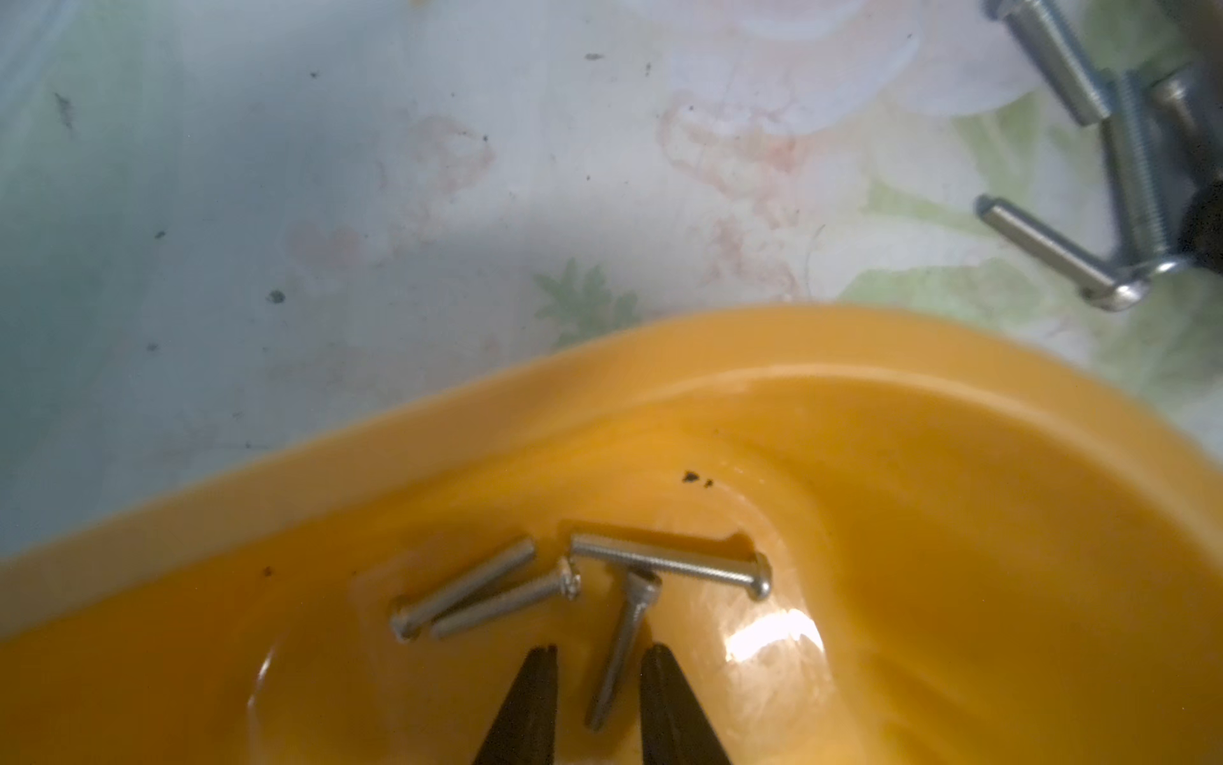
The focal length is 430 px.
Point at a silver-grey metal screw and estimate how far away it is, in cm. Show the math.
Location: (749, 575)
Endpoints: (581, 533), (771, 579)
Size in the image = √((771 − 581)² + (579 − 533)²) = 195 px
True size ≈ 4.0 cm
Depth = focal length × true size / size in the image = 430 × 4.0 / 195 = 8.8 cm
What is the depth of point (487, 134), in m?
0.09
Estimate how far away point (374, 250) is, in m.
0.09
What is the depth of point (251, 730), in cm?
8.8
